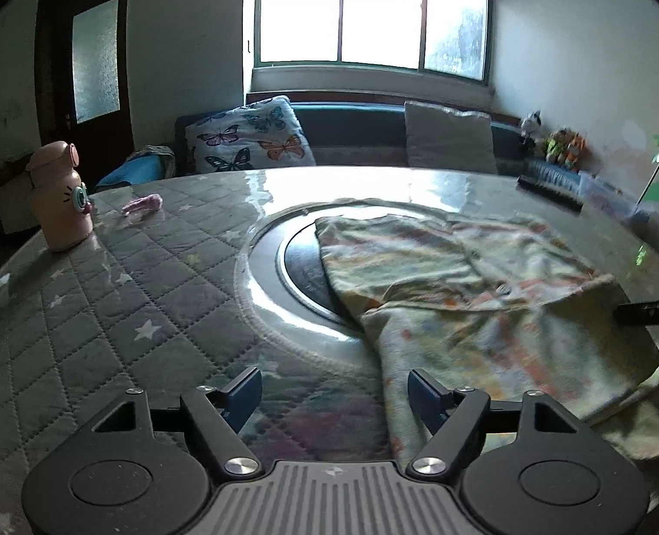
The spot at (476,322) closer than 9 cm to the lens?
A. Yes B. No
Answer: B
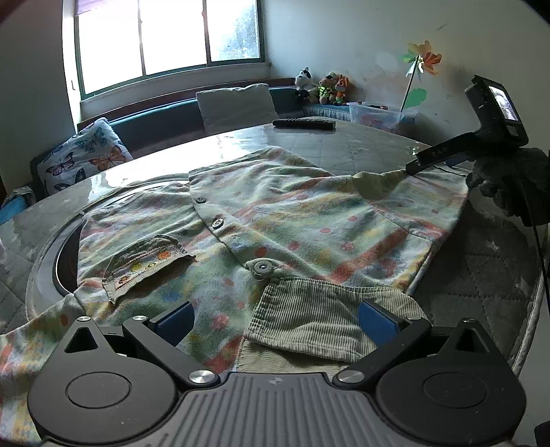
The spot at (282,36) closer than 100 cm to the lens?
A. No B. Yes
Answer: A
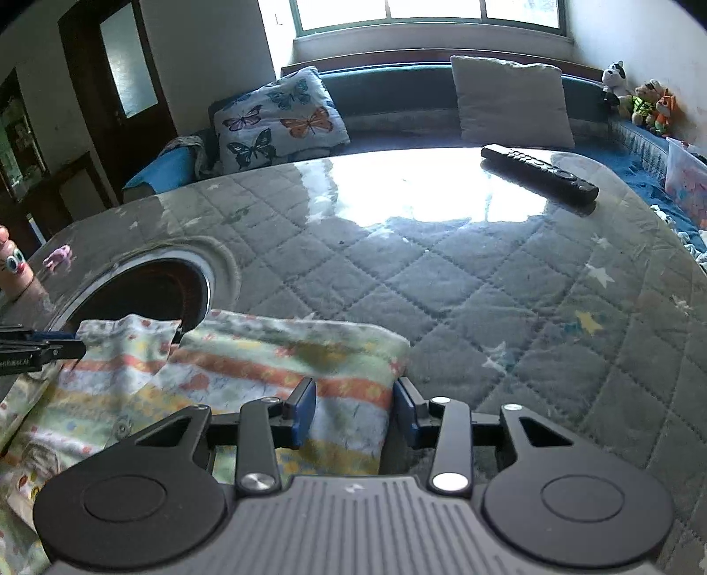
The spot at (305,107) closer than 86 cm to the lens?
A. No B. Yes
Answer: A
